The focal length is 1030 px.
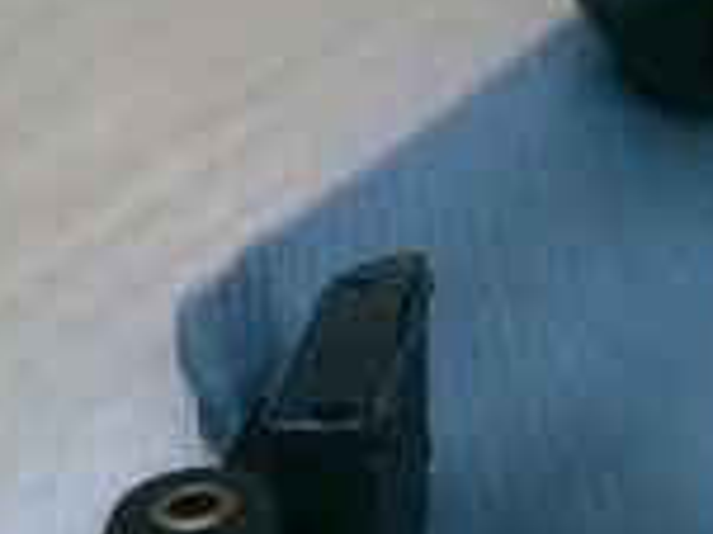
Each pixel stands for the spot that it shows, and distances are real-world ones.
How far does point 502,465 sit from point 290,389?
35 mm

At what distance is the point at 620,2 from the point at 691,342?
0.151 ft

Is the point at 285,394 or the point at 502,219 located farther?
the point at 502,219

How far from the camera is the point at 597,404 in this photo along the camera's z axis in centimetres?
10.5

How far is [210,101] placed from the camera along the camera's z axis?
0.505 feet

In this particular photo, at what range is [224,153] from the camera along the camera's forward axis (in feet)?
0.490

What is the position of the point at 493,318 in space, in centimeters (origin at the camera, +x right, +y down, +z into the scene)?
(1.5, 0.6, 11.3)

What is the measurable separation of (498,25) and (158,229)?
61 millimetres

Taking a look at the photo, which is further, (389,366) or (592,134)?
(592,134)

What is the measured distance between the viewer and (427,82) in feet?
0.506

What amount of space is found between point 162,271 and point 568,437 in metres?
0.061

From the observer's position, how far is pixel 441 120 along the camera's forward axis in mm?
142

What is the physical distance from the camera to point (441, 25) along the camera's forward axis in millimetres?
160

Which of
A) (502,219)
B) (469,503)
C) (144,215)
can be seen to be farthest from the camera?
(144,215)

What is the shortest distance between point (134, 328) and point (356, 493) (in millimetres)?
70

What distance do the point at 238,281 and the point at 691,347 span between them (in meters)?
0.050

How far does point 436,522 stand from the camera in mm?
100

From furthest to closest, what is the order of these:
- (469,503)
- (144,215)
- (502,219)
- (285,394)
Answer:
(144,215)
(502,219)
(469,503)
(285,394)

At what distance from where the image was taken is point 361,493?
72 millimetres

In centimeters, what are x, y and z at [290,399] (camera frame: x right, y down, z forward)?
(-0.5, 1.0, 7.5)

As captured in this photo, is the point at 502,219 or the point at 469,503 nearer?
the point at 469,503

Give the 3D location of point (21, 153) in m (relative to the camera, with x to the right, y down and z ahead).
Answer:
(-0.046, -0.016, 0.151)

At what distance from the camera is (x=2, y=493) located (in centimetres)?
12.5
